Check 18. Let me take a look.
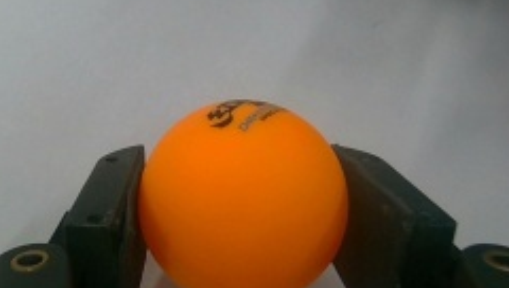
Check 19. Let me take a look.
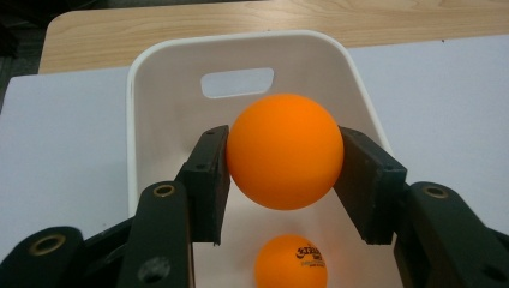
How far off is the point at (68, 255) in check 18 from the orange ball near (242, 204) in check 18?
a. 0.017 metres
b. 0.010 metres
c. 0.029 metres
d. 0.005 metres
c. 0.029 metres
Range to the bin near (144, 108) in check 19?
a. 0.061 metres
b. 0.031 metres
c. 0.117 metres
c. 0.117 metres
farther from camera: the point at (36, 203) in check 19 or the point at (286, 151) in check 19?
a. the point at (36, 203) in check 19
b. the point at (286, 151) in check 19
a. the point at (36, 203) in check 19
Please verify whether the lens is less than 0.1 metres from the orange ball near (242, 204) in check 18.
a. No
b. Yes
b. Yes
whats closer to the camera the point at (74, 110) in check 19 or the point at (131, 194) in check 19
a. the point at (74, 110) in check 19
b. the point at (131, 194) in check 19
b. the point at (131, 194) in check 19
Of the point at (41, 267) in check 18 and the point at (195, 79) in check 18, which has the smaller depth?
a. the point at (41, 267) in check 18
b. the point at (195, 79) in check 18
a. the point at (41, 267) in check 18
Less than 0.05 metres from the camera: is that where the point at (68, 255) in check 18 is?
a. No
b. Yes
a. No
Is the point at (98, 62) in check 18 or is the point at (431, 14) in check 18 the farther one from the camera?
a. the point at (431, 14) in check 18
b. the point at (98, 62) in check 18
a. the point at (431, 14) in check 18
